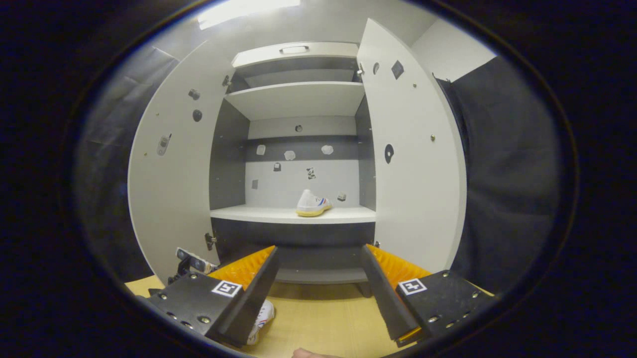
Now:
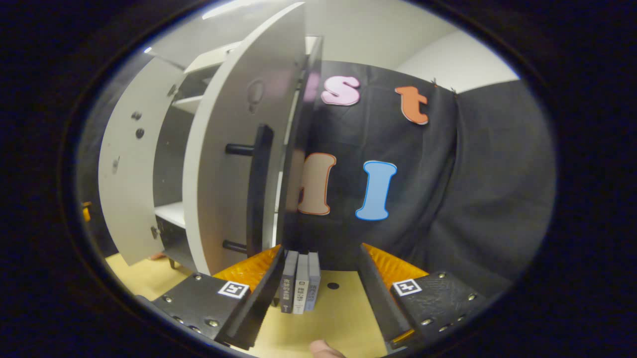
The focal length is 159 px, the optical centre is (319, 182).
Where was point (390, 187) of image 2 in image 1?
hidden
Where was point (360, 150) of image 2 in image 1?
hidden
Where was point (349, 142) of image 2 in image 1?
hidden
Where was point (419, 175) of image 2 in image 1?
hidden
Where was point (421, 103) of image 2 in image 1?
hidden
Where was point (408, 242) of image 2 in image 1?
hidden
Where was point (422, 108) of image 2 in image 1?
hidden
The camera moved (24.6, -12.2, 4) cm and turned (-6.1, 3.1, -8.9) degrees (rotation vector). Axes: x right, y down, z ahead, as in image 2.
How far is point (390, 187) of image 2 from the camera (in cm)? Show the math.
Same point in image 1: hidden, so can't triangulate
Depth ~ 69.9 cm
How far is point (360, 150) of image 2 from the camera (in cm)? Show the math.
Same point in image 1: hidden, so can't triangulate
Depth ~ 69.8 cm
